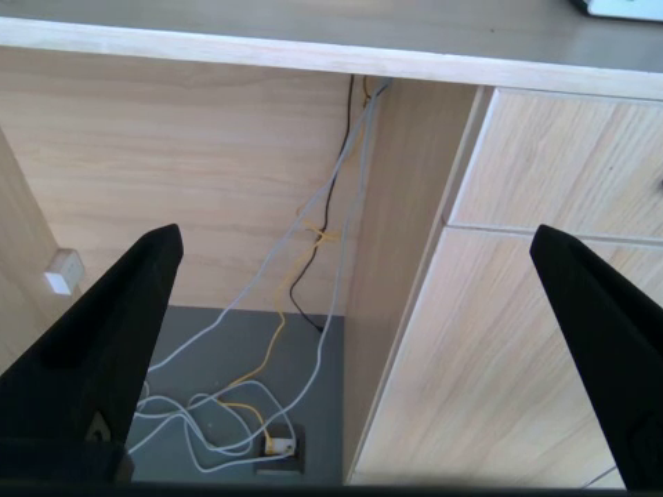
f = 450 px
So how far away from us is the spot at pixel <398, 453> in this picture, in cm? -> Around 78.6 cm.
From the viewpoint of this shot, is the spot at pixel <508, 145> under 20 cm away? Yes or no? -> No.
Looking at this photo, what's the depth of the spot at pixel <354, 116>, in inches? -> Around 34.9 in.
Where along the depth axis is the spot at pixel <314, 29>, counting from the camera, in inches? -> About 11.8 in.
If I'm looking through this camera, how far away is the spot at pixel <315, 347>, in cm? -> Approximately 127.1 cm.
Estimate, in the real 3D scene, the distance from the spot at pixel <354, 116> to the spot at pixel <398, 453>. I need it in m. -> 0.615 m
